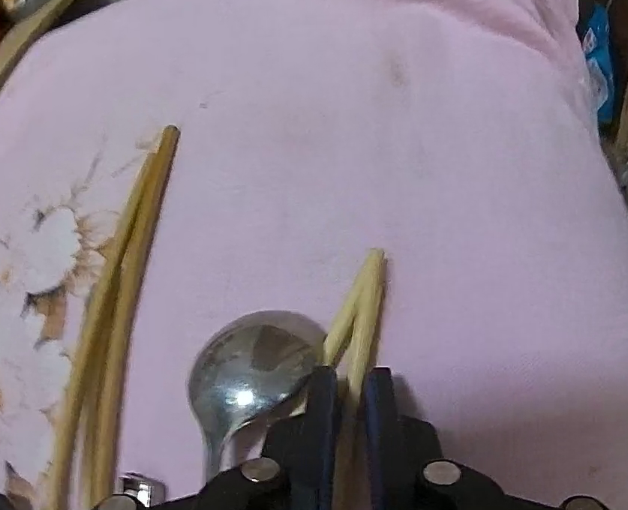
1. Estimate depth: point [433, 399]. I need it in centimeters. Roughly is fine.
Its depth is about 12 centimeters.
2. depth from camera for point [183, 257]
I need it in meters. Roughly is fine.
The camera is 0.18 meters from point [183, 257].
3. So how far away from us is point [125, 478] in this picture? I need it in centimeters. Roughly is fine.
About 13 centimeters.
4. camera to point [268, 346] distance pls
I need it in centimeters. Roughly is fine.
I'd estimate 13 centimeters.
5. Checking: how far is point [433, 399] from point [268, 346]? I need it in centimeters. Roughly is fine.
roughly 5 centimeters
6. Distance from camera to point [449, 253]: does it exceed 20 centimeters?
No.
